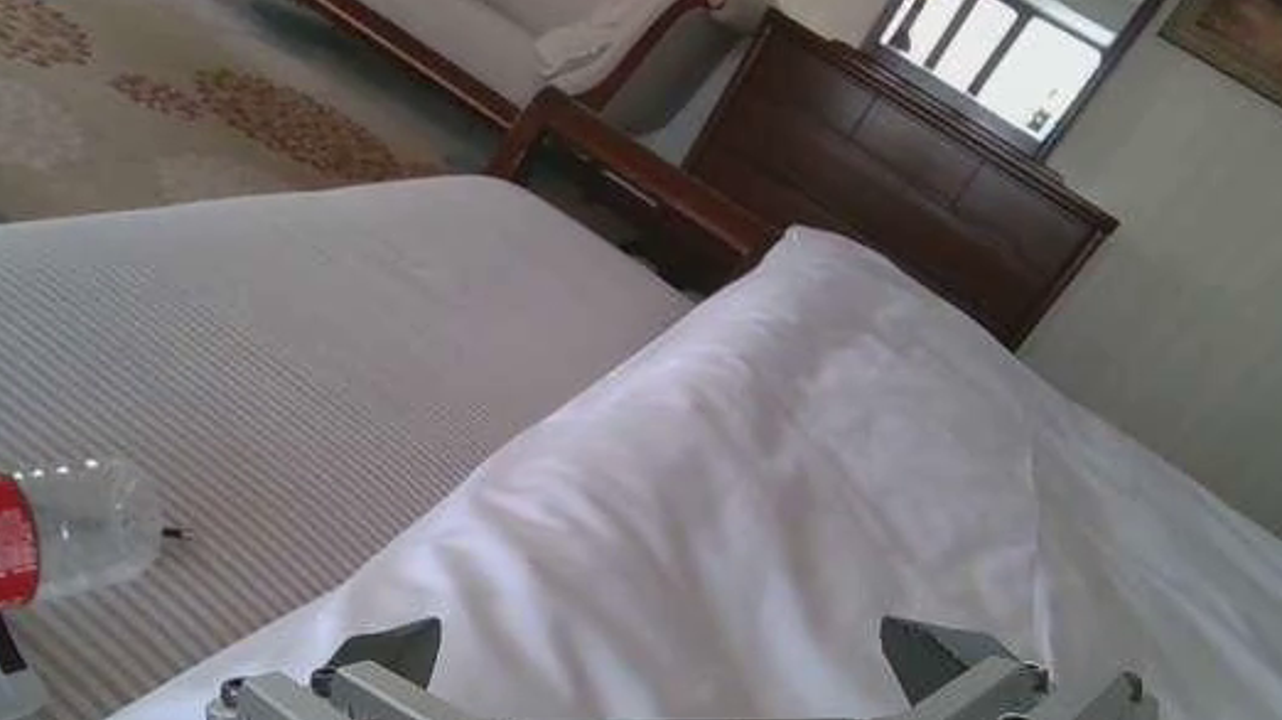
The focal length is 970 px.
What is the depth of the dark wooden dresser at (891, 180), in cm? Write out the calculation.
Physical size ≈ 114.2 cm
Edges: (729, 88), (1068, 282)
Size in the image = sqrt((1068 - 729)^2 + (282 - 88)^2) = 391 px
Distance = focal length * physical size / size in the image = 970 * 114.2 / 391 = 283.3 cm
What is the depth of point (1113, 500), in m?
1.000
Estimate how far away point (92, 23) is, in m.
2.404
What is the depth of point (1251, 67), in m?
2.869
